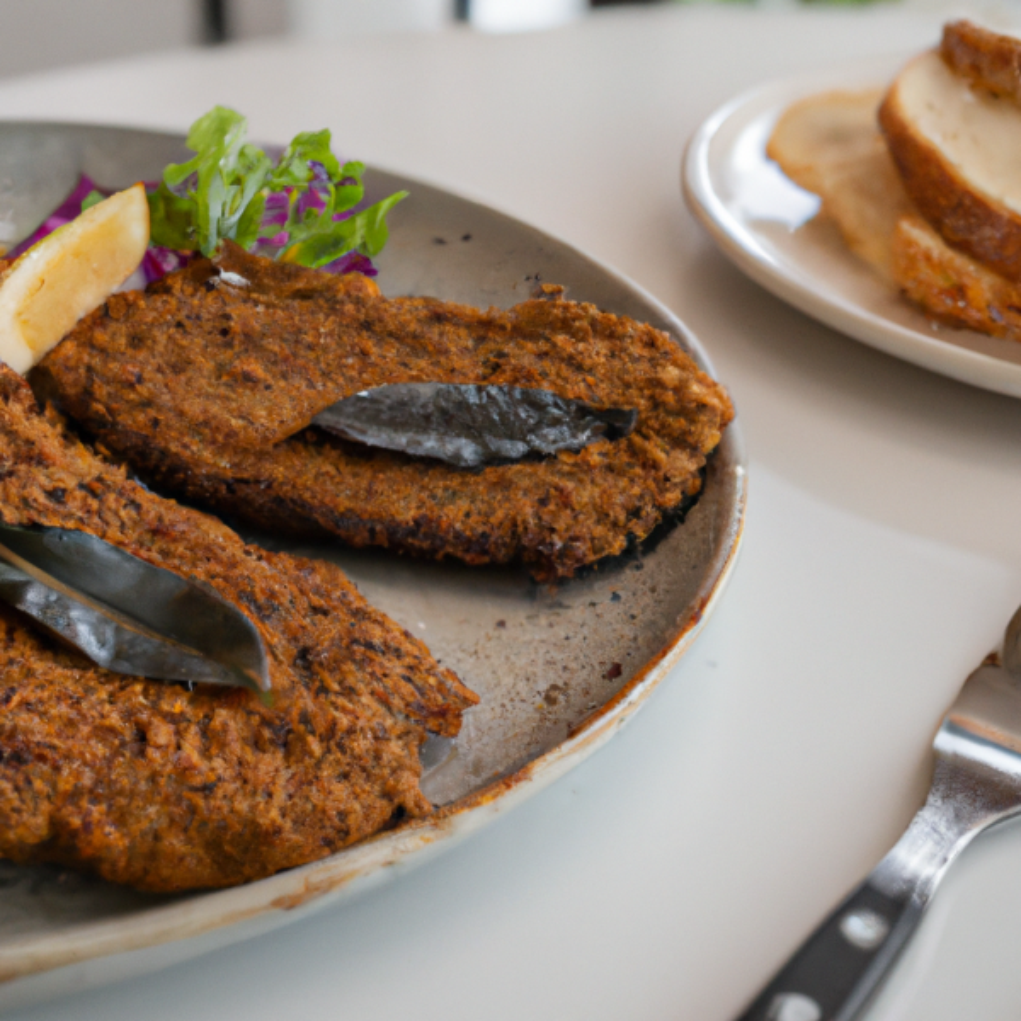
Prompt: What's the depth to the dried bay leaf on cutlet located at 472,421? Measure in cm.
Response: 32 cm

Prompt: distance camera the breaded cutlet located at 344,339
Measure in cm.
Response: 33 cm

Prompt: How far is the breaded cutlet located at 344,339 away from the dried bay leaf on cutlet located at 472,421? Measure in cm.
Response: 4 cm

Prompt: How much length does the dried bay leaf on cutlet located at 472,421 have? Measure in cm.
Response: 7 cm

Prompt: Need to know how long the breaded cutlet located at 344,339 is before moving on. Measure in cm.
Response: 15 cm

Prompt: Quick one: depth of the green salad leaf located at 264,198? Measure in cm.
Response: 38 cm

